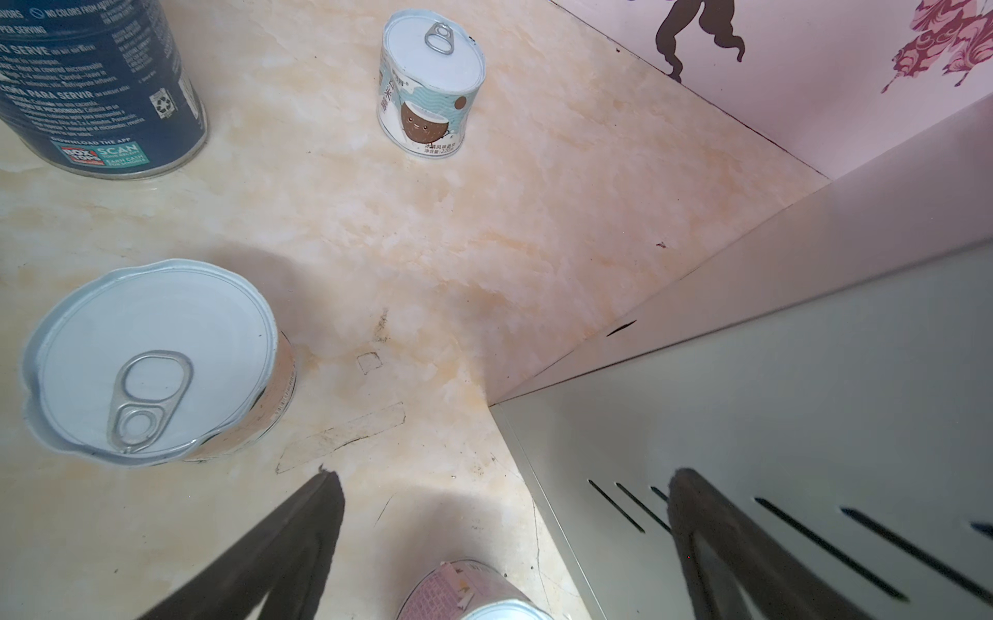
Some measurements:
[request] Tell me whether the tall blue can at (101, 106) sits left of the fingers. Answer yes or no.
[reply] Yes
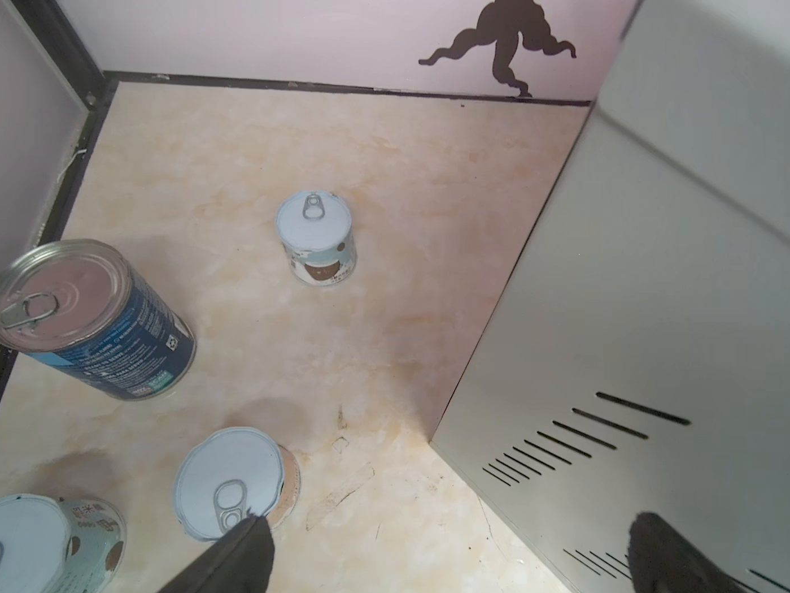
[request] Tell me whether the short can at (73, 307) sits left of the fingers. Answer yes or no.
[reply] Yes
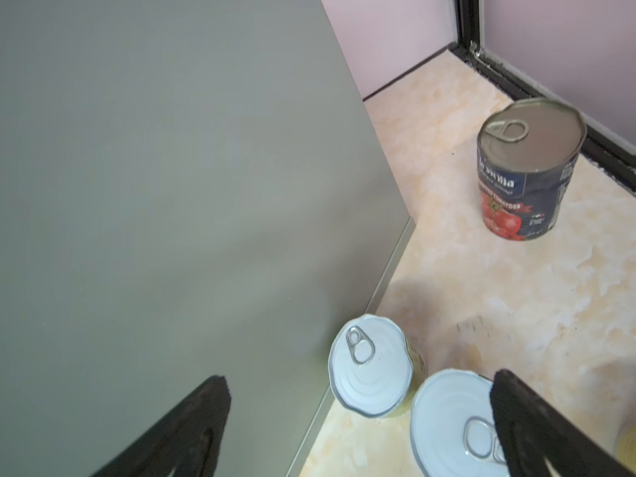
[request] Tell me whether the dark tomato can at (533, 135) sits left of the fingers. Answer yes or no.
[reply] No
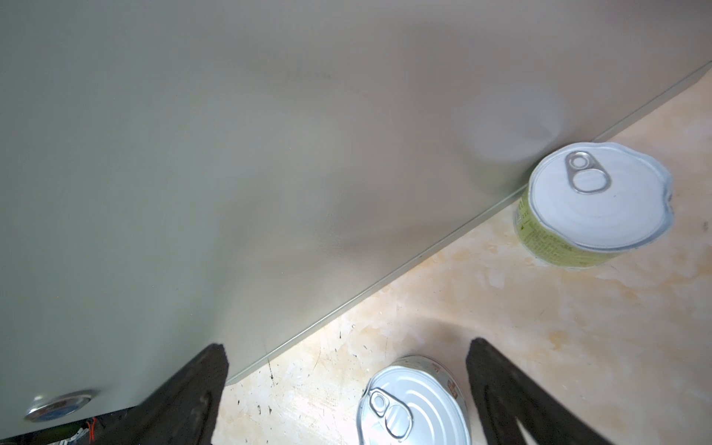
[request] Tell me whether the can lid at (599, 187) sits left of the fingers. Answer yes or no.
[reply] No
